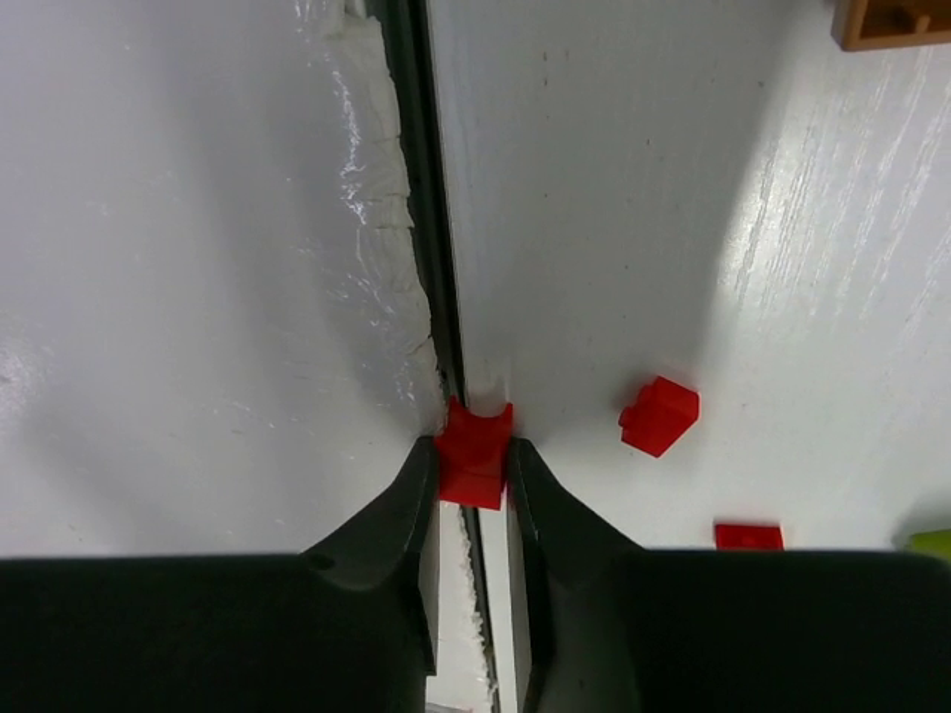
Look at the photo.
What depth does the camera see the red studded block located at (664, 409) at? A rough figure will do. 5 inches
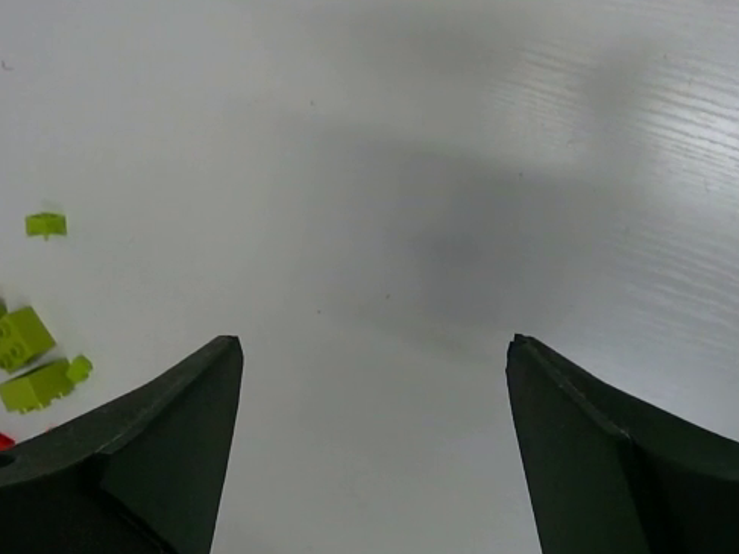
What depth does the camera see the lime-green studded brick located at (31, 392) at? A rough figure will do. 15 inches
